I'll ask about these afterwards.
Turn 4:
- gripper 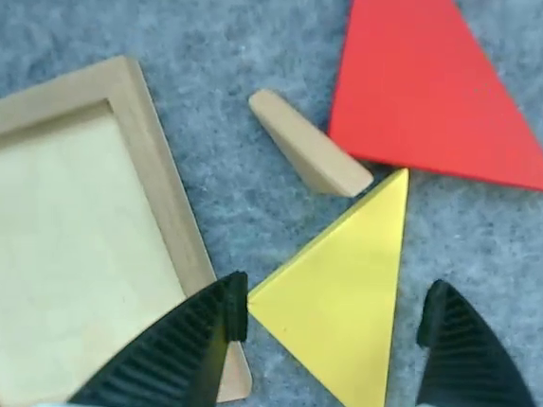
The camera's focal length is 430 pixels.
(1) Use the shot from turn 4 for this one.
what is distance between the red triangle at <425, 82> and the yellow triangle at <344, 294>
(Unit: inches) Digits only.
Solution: 2.6
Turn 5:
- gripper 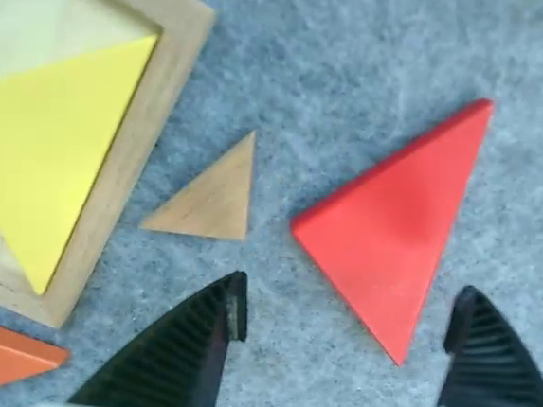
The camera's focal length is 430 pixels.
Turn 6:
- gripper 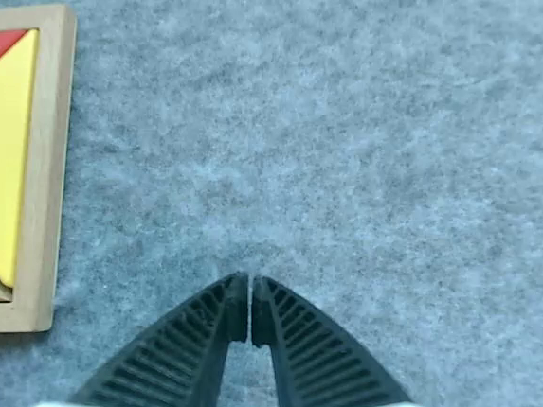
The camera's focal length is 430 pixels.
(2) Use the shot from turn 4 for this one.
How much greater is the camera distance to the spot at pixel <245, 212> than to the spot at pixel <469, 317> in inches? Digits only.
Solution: 1.5
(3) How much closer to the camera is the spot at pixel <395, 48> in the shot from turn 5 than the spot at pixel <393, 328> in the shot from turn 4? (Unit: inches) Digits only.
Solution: 1.0
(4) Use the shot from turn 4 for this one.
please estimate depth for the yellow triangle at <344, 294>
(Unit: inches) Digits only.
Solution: 5.2
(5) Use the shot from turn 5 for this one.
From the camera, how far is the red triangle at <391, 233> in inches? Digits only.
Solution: 5.2
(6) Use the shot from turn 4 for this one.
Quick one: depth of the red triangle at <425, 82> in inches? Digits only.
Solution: 4.5
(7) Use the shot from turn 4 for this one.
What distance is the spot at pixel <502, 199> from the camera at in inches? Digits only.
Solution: 5.0
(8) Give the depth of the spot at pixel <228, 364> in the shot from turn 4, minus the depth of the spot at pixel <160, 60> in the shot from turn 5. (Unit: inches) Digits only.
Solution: 1.4
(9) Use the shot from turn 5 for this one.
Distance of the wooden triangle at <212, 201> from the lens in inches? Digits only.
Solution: 5.3
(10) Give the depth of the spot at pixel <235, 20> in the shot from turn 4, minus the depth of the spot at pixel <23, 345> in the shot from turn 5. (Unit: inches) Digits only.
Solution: -1.3
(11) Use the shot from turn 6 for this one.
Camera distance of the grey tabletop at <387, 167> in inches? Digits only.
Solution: 5.7
